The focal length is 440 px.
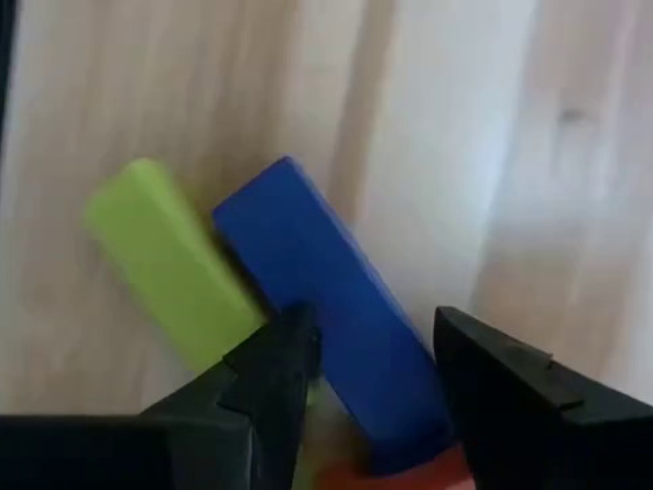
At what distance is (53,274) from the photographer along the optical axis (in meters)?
0.126

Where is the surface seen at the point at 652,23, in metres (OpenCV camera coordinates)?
(0.080, -0.054, 0.106)

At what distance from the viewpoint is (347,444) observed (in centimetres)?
11.8

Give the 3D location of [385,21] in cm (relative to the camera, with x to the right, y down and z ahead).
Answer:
(1.5, -5.7, 11.2)

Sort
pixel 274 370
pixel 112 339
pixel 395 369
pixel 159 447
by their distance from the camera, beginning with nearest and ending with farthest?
pixel 159 447 → pixel 274 370 → pixel 395 369 → pixel 112 339

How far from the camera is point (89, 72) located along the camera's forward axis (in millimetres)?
120

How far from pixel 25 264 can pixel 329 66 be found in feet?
0.336

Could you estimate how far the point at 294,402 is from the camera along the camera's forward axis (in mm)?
84

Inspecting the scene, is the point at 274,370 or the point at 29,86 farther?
the point at 29,86

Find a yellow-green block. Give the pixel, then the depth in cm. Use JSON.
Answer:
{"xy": [169, 278], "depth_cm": 10.7}

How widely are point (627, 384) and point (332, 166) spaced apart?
0.318ft

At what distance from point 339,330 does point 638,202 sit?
0.271ft

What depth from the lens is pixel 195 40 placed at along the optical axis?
117 mm

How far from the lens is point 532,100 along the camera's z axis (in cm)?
11.0

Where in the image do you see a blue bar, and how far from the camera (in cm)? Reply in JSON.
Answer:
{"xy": [358, 346], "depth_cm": 10.5}

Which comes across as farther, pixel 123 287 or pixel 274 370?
pixel 123 287

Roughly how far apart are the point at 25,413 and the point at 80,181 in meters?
0.074

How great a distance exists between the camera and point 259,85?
0.116 metres

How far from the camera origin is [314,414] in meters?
0.118
